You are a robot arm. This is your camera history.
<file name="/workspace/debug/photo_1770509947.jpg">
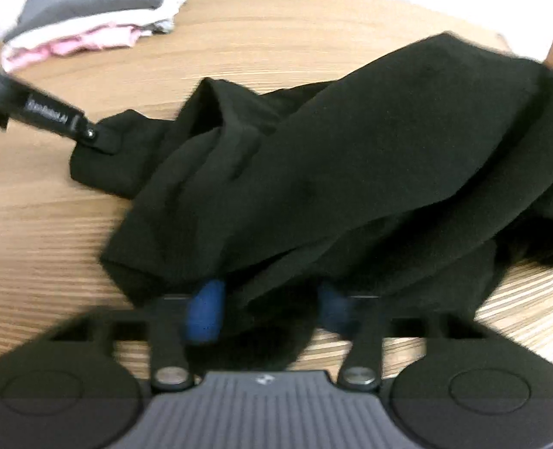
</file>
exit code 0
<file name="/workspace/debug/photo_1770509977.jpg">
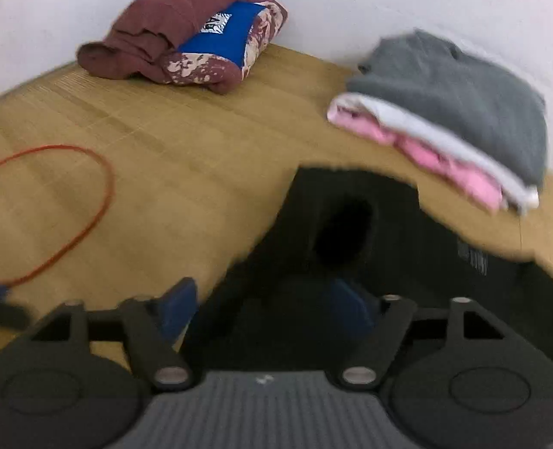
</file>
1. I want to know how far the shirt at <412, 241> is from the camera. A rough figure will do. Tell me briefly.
It's about 30 cm away.
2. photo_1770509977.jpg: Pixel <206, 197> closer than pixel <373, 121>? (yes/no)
yes
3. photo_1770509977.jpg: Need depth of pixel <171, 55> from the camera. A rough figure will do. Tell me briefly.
49 cm.
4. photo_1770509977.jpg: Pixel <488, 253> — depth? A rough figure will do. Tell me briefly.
I'd estimate 31 cm.
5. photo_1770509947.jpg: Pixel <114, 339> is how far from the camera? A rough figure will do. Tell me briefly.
Depth: 7 cm.
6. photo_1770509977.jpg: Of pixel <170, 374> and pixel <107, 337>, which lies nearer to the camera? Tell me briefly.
That's pixel <170, 374>.
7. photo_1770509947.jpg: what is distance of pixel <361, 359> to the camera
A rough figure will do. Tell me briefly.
Close to 7 cm.
